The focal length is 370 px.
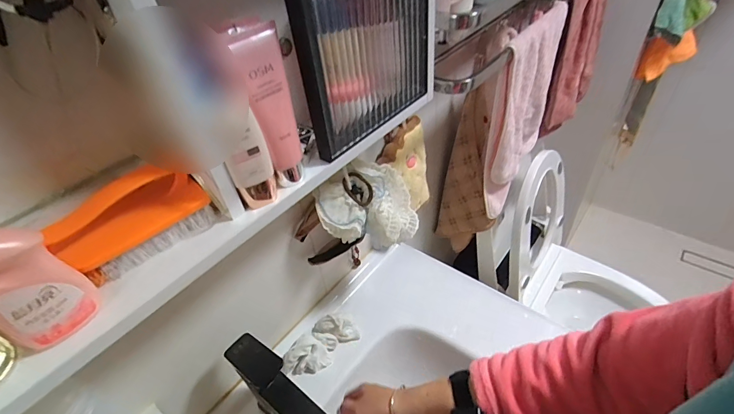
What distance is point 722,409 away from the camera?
0.692ft

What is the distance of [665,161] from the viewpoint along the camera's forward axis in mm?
1670

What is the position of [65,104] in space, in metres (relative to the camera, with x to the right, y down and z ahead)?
(-0.237, -0.080, 0.289)

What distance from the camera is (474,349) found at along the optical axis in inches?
27.08

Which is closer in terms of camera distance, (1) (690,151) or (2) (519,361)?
(2) (519,361)

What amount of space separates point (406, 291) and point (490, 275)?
454 millimetres

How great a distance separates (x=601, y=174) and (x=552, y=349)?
5.705 ft

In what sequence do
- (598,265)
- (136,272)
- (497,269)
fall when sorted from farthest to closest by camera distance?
(598,265), (497,269), (136,272)

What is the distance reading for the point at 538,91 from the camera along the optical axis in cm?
81.8

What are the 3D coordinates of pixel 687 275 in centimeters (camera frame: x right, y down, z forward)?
(162.9, 34.7, 187.2)

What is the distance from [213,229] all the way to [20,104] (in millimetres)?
171

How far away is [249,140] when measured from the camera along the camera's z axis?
0.33 meters

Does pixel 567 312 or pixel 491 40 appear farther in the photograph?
pixel 567 312

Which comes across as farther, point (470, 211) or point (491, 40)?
point (470, 211)

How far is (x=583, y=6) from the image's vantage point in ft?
3.00

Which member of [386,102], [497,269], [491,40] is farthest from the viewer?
[497,269]

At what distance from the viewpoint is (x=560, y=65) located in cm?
93.1

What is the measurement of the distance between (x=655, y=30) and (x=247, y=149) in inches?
54.33

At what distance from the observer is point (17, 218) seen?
0.998 ft

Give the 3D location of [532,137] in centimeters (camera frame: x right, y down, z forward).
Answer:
(42.9, -18.1, 95.6)

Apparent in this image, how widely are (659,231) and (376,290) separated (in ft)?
6.09

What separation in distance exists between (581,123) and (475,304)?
1.31 meters

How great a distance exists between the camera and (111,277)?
316 millimetres
